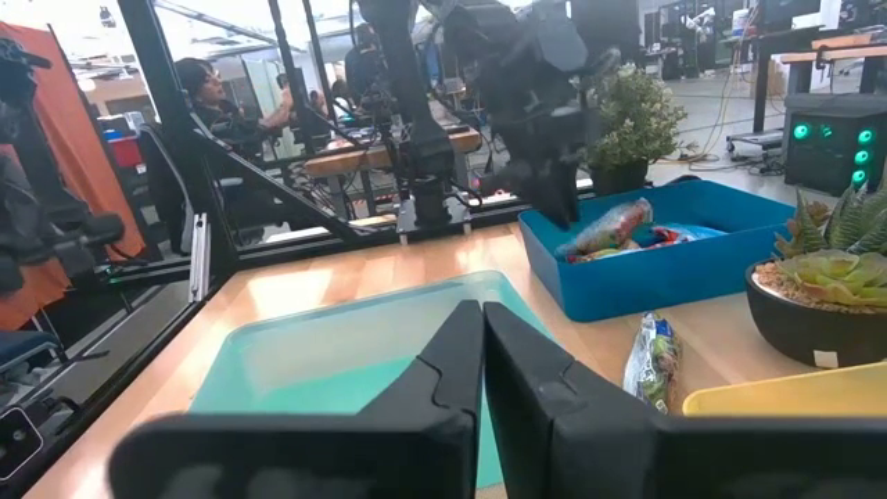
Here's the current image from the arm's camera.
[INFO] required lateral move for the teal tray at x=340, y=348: left
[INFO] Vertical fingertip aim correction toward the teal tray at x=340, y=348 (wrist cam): down
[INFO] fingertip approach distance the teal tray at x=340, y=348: 0.277 m
